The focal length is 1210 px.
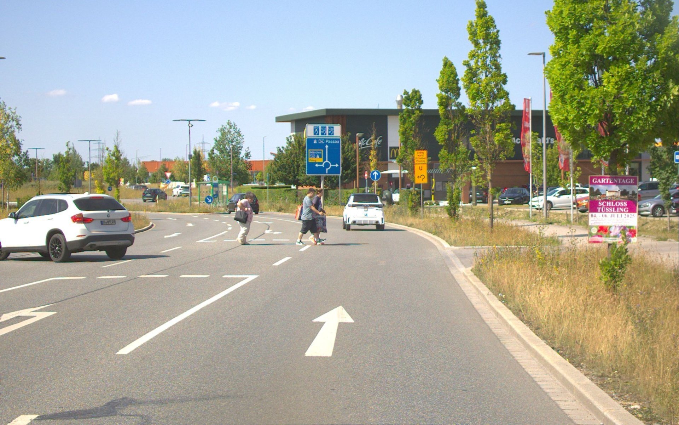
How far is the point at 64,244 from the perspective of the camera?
27651 mm

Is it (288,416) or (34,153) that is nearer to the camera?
(288,416)

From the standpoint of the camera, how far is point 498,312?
15412mm

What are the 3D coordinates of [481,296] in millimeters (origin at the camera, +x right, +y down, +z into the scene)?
(2122, 1288, 17861)

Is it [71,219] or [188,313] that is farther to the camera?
[71,219]

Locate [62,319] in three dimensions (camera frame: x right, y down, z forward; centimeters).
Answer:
(-322, 130, 1421)

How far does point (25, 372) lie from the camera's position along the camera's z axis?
10.2 meters

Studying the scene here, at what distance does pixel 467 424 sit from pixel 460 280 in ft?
43.0

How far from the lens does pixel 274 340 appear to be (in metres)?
12.2

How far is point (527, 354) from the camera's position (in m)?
11.3

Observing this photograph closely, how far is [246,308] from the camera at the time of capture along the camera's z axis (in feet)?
51.4

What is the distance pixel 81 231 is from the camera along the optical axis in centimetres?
2708

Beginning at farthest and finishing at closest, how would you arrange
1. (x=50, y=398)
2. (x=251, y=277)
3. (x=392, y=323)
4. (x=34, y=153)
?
(x=34, y=153) > (x=251, y=277) > (x=392, y=323) > (x=50, y=398)

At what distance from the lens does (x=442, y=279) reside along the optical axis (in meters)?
20.8

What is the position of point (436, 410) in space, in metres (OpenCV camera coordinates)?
(0.69, 1.39, 8.41)

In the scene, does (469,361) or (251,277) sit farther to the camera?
(251,277)

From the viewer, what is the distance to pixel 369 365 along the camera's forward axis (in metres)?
10.6

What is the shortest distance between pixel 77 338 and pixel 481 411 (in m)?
5.43

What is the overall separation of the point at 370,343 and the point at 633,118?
474 centimetres

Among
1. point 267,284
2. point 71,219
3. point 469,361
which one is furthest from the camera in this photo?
point 71,219

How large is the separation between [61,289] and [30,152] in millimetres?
59587

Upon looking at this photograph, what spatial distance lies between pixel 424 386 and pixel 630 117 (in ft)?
21.3

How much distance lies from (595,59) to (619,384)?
686cm
